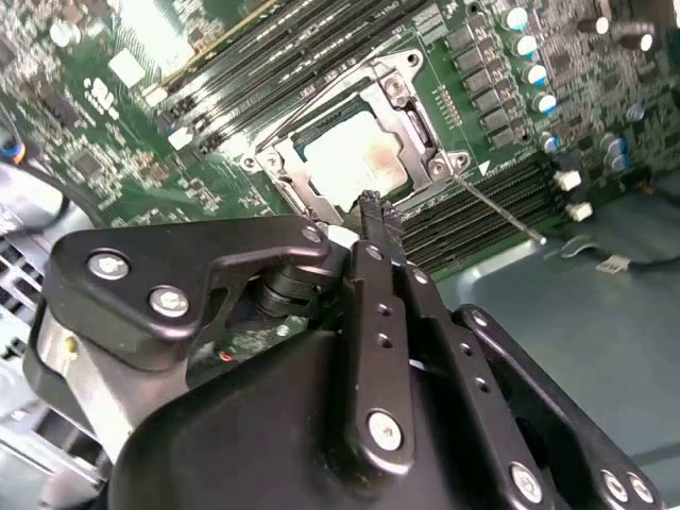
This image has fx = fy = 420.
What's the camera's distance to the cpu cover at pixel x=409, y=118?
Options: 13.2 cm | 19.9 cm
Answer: 19.9 cm
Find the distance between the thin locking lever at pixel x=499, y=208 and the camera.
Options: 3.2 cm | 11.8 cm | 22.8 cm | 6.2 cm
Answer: 22.8 cm
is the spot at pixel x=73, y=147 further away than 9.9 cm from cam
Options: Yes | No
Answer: Yes
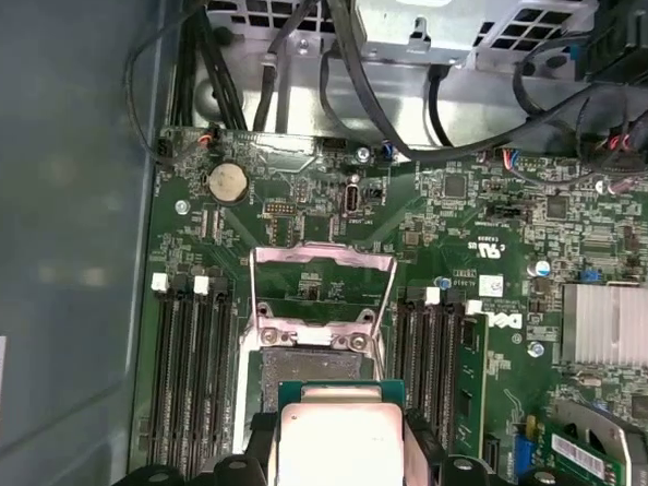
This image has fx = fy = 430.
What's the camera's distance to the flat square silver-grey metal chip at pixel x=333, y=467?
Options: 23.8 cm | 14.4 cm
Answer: 14.4 cm
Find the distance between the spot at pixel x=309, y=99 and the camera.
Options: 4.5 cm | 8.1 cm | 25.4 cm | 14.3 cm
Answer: 25.4 cm
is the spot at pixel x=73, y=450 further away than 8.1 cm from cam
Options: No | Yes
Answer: Yes
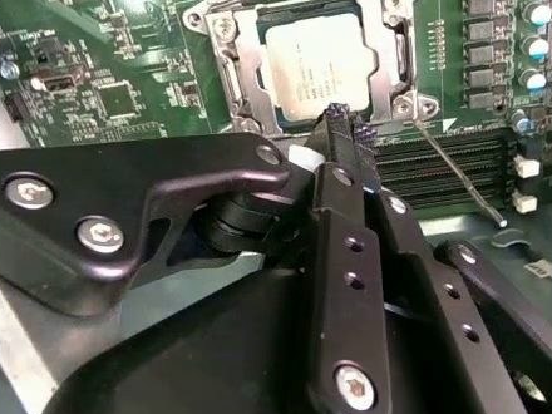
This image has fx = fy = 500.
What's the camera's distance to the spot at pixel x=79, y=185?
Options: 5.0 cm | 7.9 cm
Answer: 7.9 cm
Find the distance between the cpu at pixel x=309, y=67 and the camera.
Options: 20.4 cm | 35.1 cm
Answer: 20.4 cm
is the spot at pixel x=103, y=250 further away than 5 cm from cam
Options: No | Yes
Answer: Yes
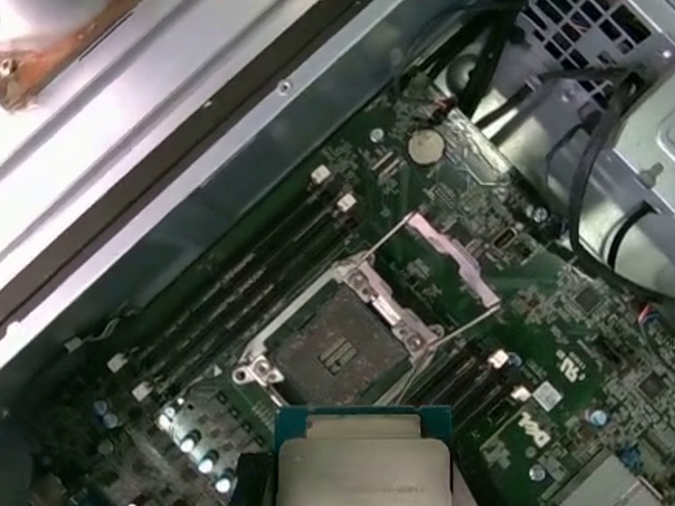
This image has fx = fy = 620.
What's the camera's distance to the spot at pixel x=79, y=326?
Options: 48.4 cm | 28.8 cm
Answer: 28.8 cm
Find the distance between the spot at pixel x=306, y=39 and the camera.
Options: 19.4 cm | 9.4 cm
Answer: 19.4 cm
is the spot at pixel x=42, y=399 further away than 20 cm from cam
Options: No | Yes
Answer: Yes
